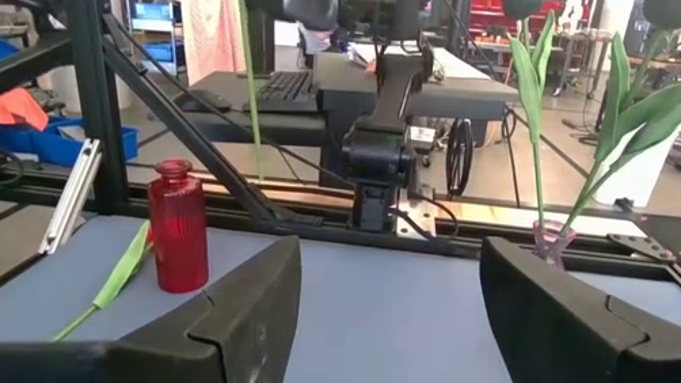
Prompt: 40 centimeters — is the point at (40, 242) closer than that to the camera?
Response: no

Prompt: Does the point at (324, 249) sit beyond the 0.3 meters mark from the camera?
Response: yes

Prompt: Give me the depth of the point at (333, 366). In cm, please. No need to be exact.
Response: 38 centimeters

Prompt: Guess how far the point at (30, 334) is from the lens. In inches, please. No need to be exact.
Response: 16 inches

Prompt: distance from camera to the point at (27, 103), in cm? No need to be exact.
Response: 271 centimeters

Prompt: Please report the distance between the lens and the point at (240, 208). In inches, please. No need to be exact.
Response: 24 inches

